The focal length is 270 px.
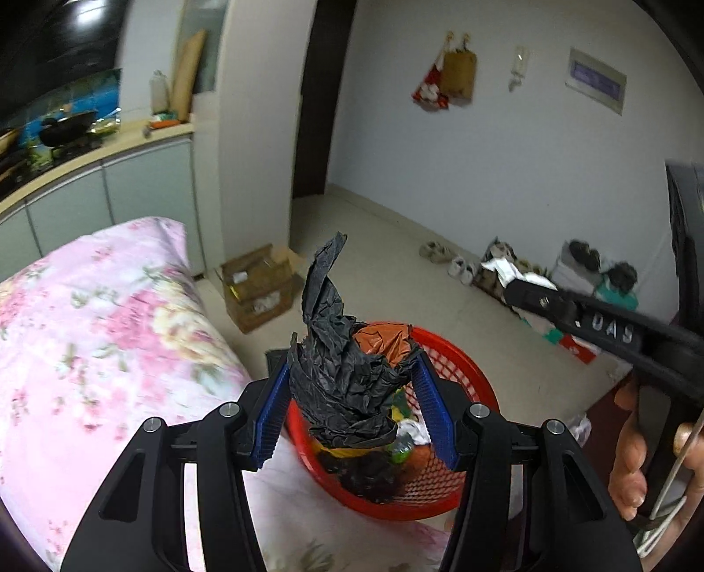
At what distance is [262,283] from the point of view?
0.979 m

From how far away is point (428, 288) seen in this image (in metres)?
1.481

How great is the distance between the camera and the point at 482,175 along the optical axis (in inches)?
57.34

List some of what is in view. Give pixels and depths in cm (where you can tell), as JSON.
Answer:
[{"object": "crumpled black plastic bag", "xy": [347, 374], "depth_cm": 8.6}, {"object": "white paper", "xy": [505, 269]}, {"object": "red mesh basket", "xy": [466, 374]}, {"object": "pink floral quilt", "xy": [97, 335]}]

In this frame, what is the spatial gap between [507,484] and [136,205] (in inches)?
46.87

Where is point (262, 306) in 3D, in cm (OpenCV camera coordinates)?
(-35.4, 5.8, 103.8)

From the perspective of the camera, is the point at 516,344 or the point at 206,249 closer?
the point at 206,249

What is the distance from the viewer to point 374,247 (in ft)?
5.622

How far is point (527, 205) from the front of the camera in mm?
1336

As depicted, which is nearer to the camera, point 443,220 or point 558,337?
point 558,337

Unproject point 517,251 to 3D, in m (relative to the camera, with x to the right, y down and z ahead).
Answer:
(1.068, -0.264, 1.505)

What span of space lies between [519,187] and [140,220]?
1764 millimetres

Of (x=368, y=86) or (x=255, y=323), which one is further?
(x=368, y=86)

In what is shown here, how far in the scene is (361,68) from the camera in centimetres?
155.0

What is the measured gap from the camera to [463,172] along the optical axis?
1.527m

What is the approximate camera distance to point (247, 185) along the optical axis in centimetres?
86.0

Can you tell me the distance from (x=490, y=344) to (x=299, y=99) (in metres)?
1.369

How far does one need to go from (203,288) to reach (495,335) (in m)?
1.505
